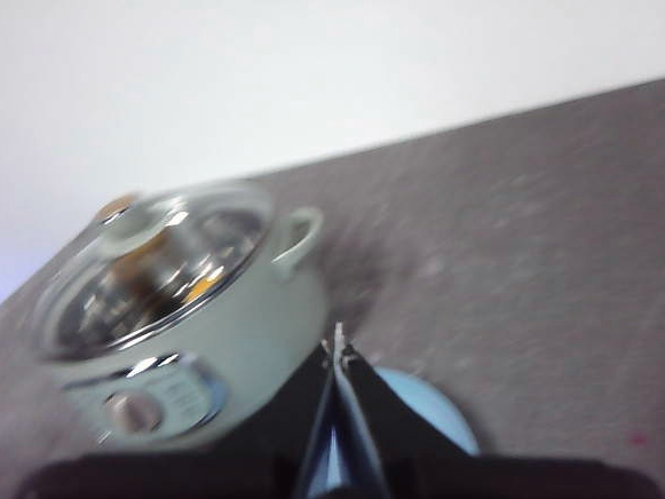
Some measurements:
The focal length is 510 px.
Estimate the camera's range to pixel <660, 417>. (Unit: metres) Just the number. 0.315
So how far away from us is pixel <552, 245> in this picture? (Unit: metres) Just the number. 0.475
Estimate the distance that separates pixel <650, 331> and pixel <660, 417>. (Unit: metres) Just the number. 0.071
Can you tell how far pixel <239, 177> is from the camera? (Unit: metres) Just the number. 0.943
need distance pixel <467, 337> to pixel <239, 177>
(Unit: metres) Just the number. 0.622
